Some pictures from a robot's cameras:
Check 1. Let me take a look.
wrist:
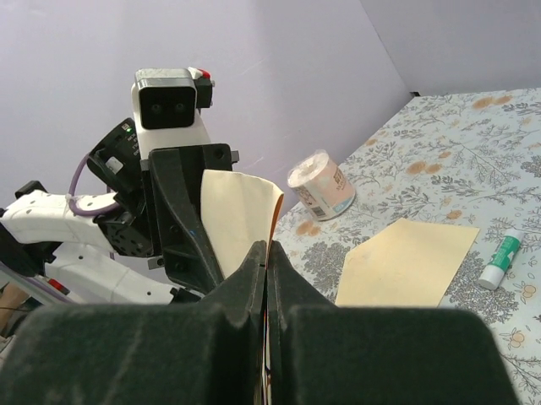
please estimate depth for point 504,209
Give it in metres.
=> about 0.456 m
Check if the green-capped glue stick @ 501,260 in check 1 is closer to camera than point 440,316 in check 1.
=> no
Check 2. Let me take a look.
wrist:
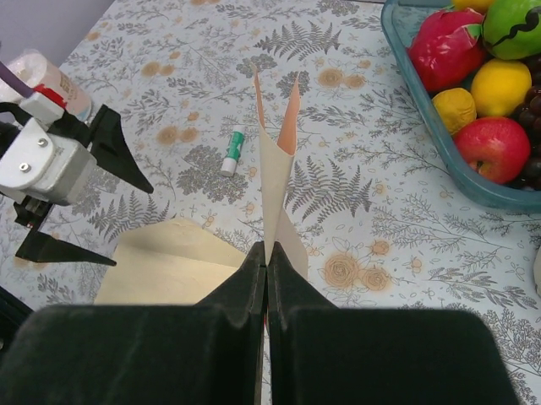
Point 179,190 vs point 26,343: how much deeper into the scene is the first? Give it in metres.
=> about 0.484 m
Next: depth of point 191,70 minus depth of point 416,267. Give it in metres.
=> about 0.232 m
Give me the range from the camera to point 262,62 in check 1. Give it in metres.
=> about 0.802 m
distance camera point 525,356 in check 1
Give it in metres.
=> about 0.316 m
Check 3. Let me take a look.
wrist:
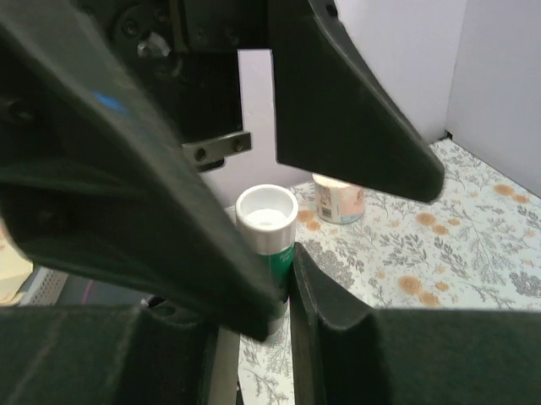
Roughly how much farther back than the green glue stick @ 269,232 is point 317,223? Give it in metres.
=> about 0.658 m
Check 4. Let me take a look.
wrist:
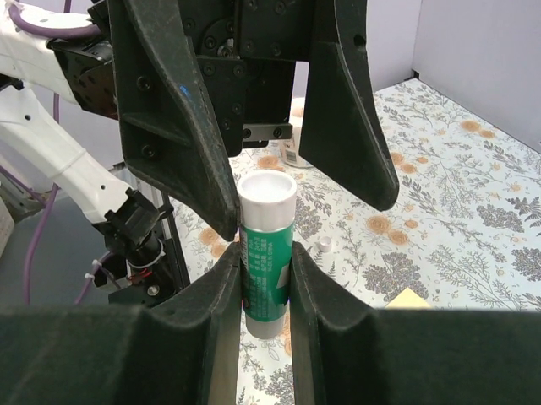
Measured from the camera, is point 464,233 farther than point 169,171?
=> yes
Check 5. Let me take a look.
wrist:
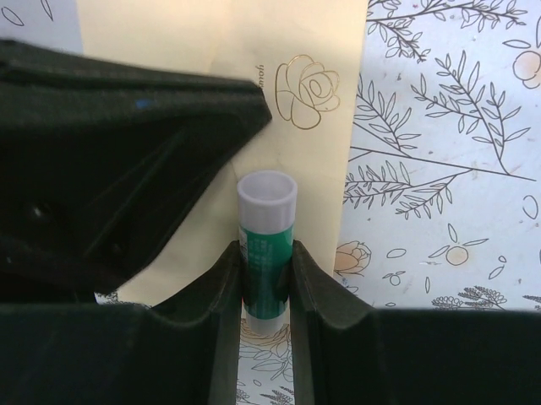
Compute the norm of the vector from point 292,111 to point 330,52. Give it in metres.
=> about 0.026 m
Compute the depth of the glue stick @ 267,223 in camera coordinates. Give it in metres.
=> about 0.104 m
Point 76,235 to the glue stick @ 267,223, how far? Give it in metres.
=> about 0.056 m
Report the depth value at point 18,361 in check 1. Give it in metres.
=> about 0.030 m
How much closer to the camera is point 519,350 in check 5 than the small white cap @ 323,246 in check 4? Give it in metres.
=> 0.524 m
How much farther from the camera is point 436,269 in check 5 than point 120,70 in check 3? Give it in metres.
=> 0.081 m
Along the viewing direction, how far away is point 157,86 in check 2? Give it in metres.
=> about 0.625 m
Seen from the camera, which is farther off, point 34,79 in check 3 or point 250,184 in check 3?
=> point 250,184 in check 3
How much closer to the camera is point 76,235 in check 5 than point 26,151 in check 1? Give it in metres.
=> 0.603 m
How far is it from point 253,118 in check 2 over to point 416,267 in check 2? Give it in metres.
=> about 0.329 m
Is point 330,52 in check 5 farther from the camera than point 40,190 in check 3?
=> yes
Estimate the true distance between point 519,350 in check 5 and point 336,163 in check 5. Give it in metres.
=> about 0.110 m
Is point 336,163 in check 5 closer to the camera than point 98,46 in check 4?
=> yes
